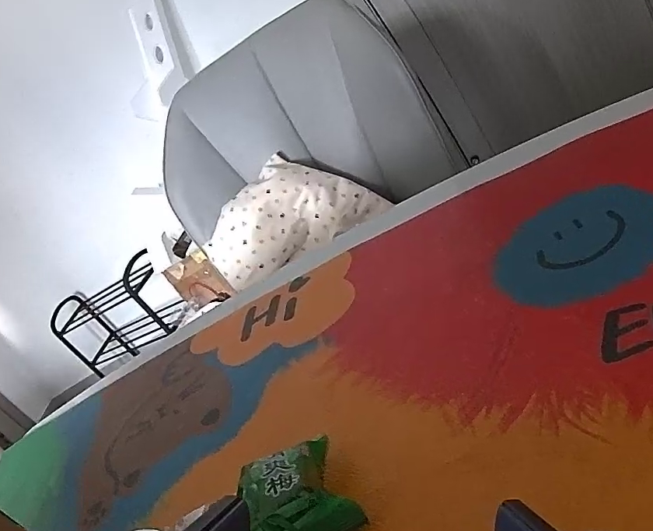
Find the green packet and give the pixel.
Answer: 292,502
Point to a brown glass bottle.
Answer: Not found.
